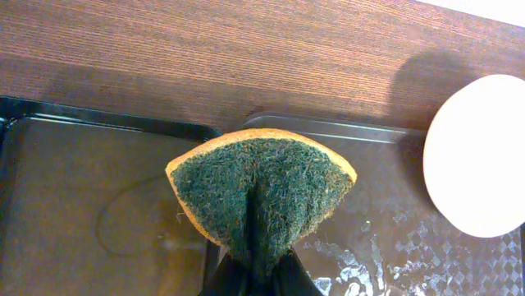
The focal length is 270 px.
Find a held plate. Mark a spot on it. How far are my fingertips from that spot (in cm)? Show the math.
Where the fingertips would meet: at (260, 243), depth: about 9.5 cm
Held plate: at (480, 157), depth: about 33.4 cm
Ahead = object depth - fingertip depth = 33.4 - 9.5 = 23.9 cm
Right of the fingertips: about 27.6 cm
Down from the fingertips: about -2.3 cm
Distance = sqrt(ahead^2 + right^2 + down^2) = sqrt(23.9^2 + 27.6^2 + (-2.3)^2) = 36.6 cm
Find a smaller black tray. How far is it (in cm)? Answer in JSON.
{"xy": [82, 205], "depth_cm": 22.7}
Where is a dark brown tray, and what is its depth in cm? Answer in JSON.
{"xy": [394, 238], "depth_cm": 30.2}
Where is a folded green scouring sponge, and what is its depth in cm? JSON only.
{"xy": [262, 193], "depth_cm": 7.8}
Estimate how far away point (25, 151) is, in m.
0.221
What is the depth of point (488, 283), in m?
0.328
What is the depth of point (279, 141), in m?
0.081
